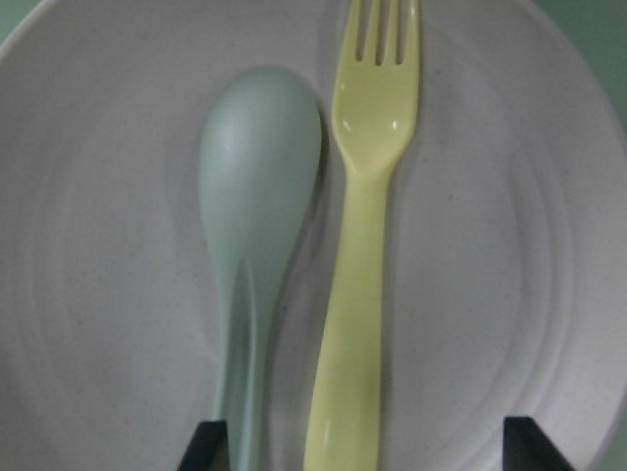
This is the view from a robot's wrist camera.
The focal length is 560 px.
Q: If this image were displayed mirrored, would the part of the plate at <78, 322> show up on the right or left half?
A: Right
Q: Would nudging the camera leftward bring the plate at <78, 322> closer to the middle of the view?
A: Yes
